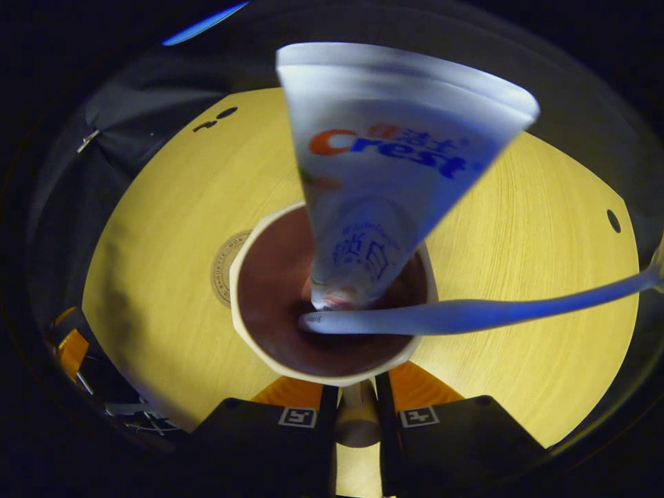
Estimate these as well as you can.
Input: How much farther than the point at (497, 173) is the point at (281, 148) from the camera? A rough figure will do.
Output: Around 6 cm deeper.
